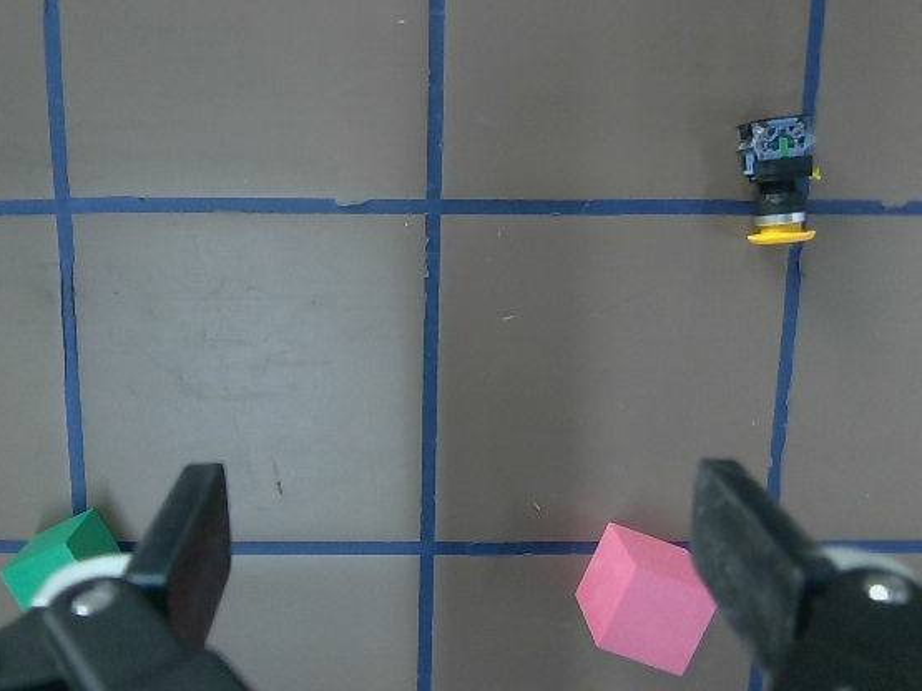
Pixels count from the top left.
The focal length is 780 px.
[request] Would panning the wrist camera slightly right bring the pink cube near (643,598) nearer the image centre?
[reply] yes
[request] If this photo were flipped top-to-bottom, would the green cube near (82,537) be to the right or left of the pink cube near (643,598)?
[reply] left
